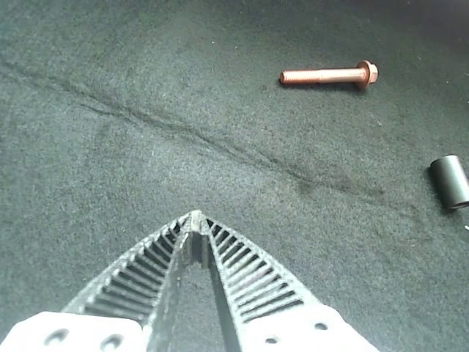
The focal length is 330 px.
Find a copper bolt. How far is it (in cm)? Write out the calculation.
Pixel: (327, 75)
Opposite edges: (283, 84), (378, 72)
Size in pixels = sqrt((378 - 283)^2 + (84 - 72)^2) = 96 px
Real size: about 6.8 cm
Distance from the camera = focal length * real size / size in pixels = 330 * 6.8 / 96 = 23.4 cm
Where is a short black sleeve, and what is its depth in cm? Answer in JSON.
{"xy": [451, 181], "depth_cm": 22.3}
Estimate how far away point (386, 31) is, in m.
0.285
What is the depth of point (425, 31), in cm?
29.9
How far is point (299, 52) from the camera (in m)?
0.248
